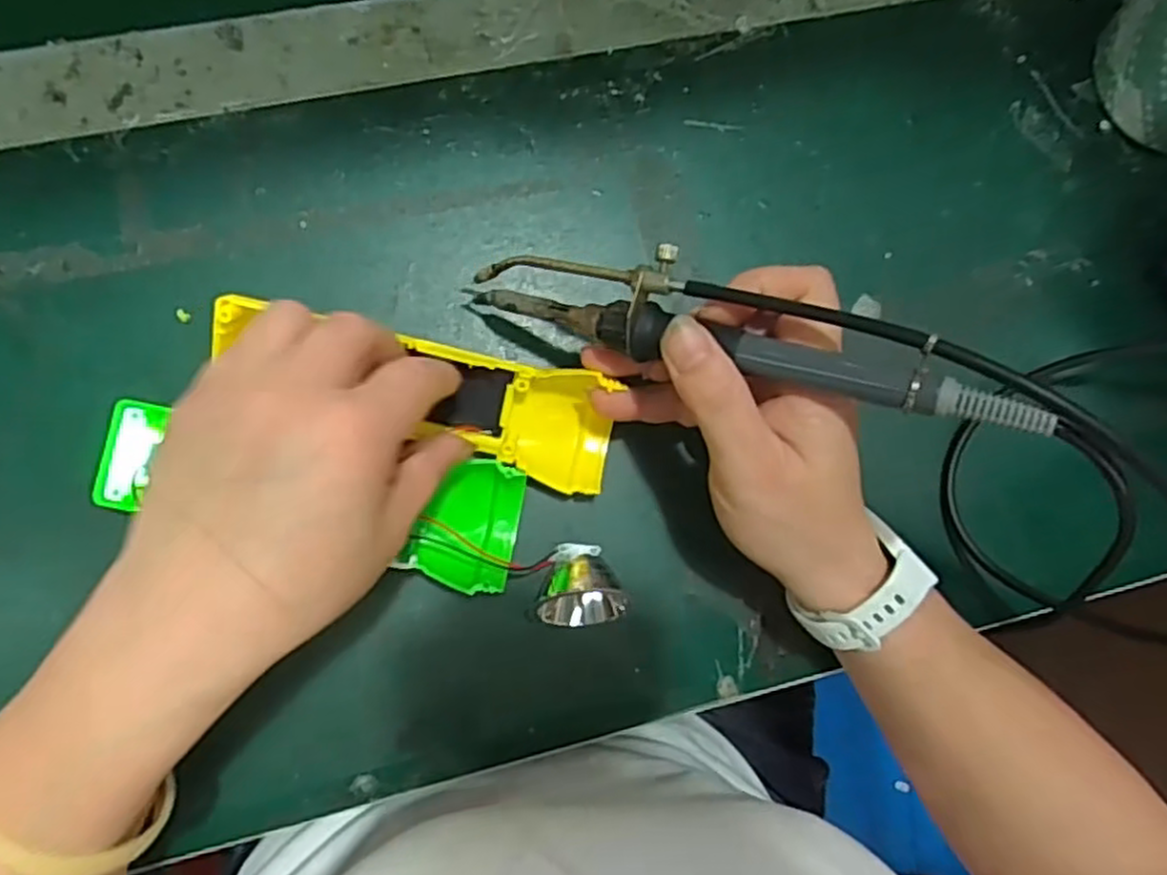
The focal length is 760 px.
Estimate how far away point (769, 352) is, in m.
0.257
